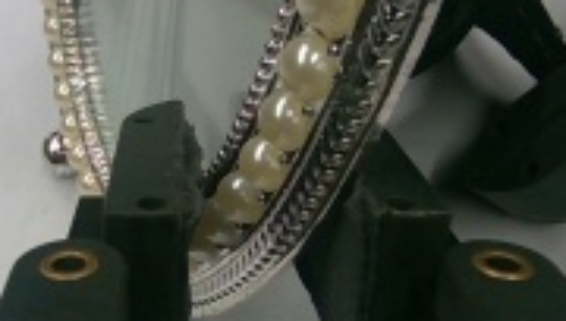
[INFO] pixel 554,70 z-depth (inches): 5.8
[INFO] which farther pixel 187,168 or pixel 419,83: pixel 419,83
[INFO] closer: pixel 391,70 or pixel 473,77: pixel 391,70
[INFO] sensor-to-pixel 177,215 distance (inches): 3.1
